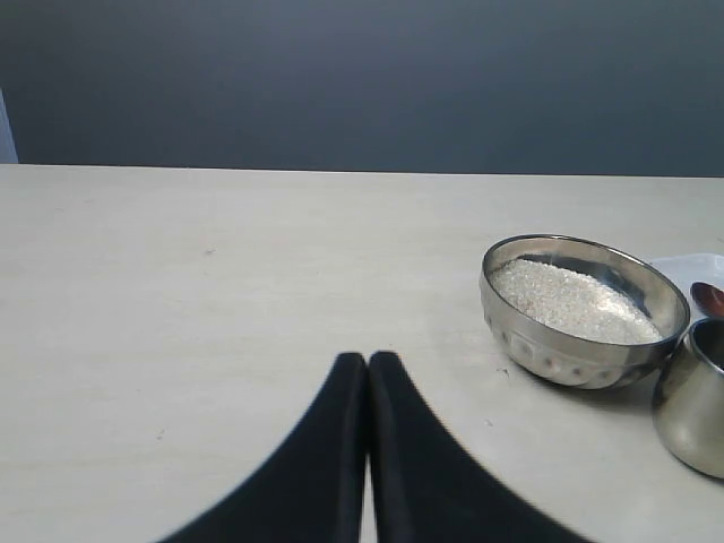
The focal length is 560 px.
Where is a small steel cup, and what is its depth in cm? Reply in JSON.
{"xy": [695, 395], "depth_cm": 33.9}
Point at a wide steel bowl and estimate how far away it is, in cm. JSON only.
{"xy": [583, 309], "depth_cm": 44.6}
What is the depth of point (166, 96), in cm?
86.8
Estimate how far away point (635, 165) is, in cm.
102.4
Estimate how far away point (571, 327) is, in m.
0.425
